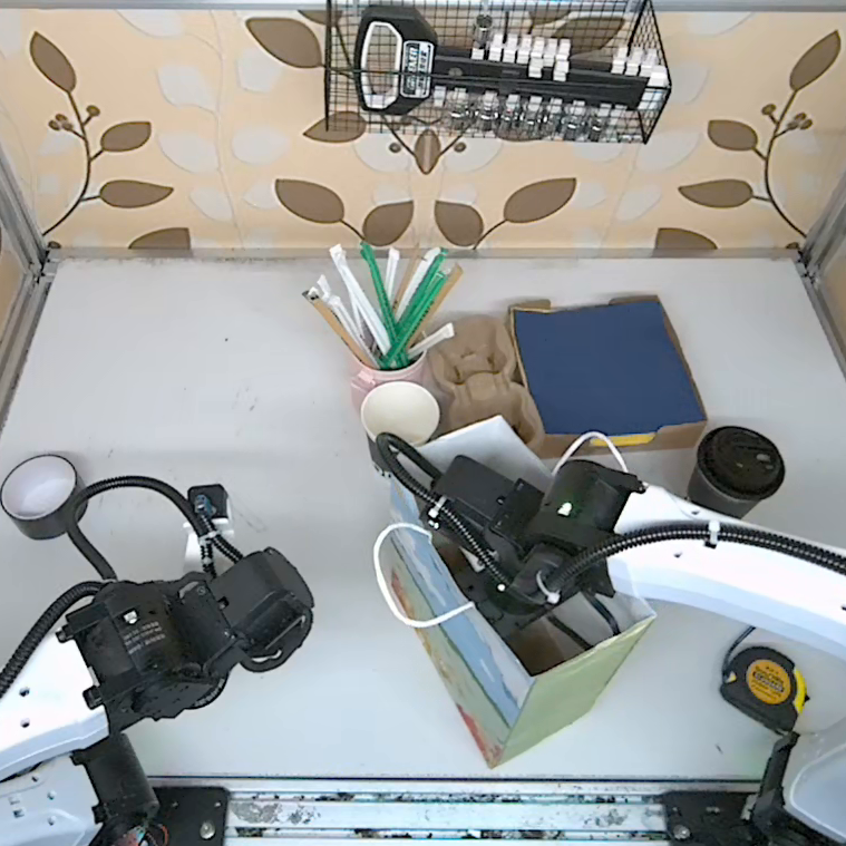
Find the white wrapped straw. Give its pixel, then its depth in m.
(367, 312), 0.985 m
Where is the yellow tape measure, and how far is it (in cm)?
(762, 681), 81.1 cm
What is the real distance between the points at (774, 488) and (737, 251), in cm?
50.3
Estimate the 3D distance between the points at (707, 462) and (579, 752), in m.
0.327
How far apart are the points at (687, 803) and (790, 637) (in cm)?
37.8
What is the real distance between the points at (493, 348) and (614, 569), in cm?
54.8
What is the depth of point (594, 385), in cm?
102.0
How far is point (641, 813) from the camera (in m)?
0.773
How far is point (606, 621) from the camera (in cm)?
62.3
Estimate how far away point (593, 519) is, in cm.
55.1
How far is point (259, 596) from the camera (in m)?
0.573
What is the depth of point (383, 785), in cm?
78.6
